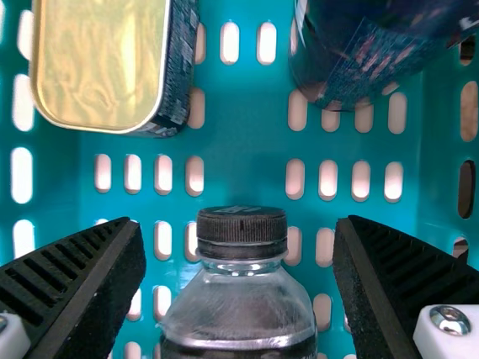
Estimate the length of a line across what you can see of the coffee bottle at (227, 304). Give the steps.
True span: about 5.9 cm
Endpoints: (172, 304), (311, 304)
Apparent span = 311 - 172 = 139 px
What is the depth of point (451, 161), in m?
0.155
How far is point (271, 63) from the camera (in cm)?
18.1
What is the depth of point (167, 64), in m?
0.135
